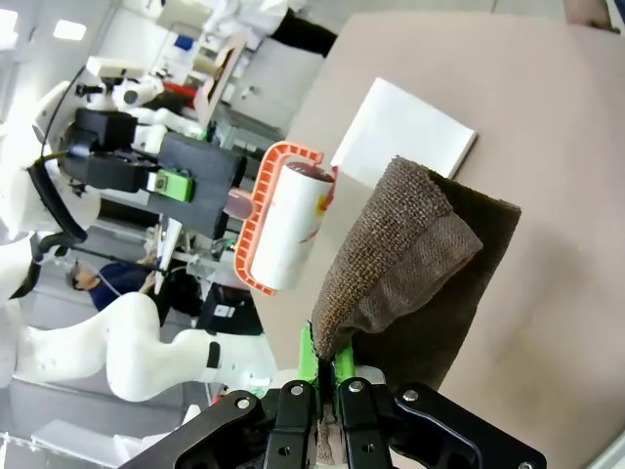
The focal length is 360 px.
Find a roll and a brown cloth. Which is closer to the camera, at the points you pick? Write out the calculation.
Roll: at (298, 205), depth ≈ 28.2 cm
Brown cloth: at (411, 273), depth ≈ 11.8 cm
Depths: 11.8 < 28.2
Answer: brown cloth
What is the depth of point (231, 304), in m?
2.057
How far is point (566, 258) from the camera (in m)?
0.225
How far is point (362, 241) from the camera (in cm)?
11.8
